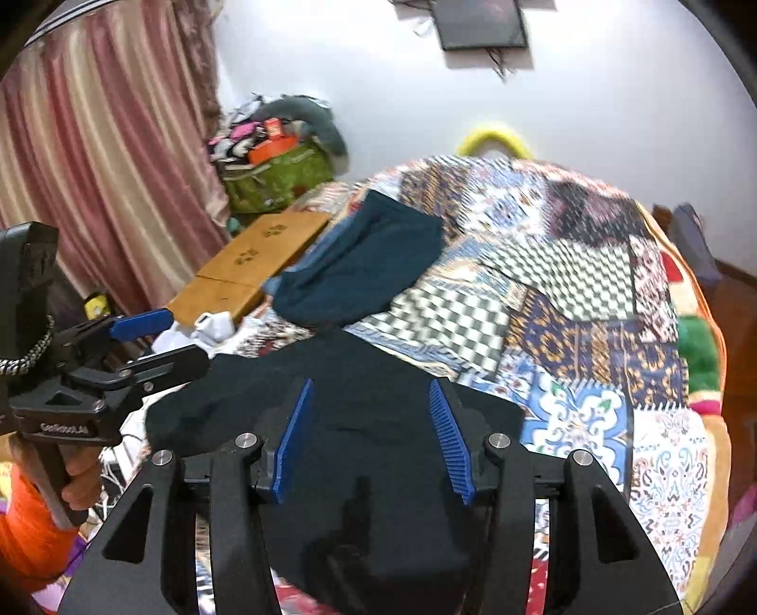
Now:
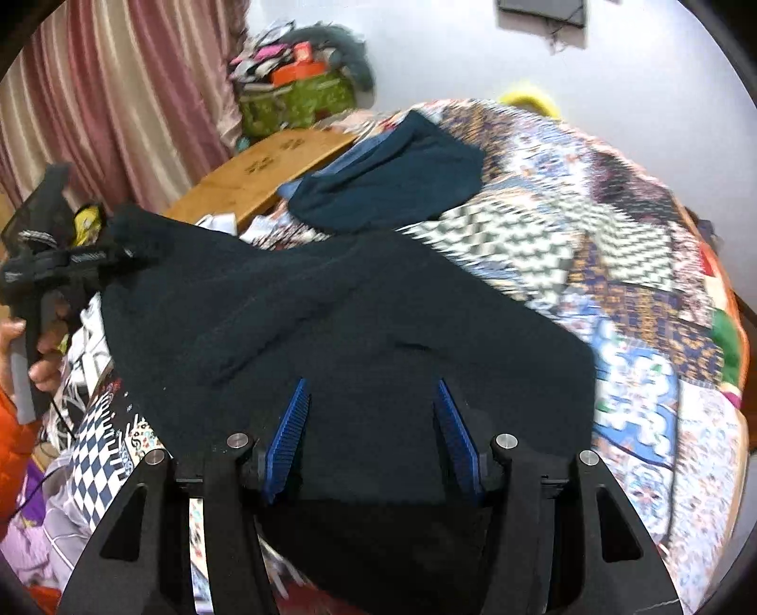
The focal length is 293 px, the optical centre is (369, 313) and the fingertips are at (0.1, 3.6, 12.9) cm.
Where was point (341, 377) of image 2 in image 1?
[320, 451]
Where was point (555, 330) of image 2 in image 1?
[485, 398]
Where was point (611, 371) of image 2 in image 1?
[549, 419]
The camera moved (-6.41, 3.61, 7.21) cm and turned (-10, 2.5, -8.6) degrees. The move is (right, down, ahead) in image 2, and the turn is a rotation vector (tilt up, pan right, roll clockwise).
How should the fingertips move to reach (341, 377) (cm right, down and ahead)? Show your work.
Match in image 1: (320, 451)
Lens distortion: too large to triangulate
Estimated depth ≈ 15.4 cm
Right of the camera = (x − centre x) × depth / focal length = (341 − 369) × 15.4 / 293 = -1.5 cm
Down from the camera = (y − centre y) × depth / focal length = (377 − 313) × 15.4 / 293 = 3.4 cm
Offset = (right, down, depth) − fingertips = (-1.5, 3.4, 15.4) − (0.1, 3.6, 12.9) = (-1.6, -0.2, 2.5) cm
Between the fingers? no
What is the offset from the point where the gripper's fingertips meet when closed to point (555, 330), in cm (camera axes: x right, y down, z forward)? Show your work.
Match in image 1: (485, 398)
Lens distortion: too large to triangulate
Estimated depth ≈ 17.8 cm
Right of the camera ≈ 13.2 cm
Down from the camera ≈ 1.2 cm
Offset = (right, down, depth) − fingertips = (13.2, 1.2, 17.8) − (0.1, 3.6, 12.9) = (13.1, -2.4, 4.9) cm
Between the fingers? no
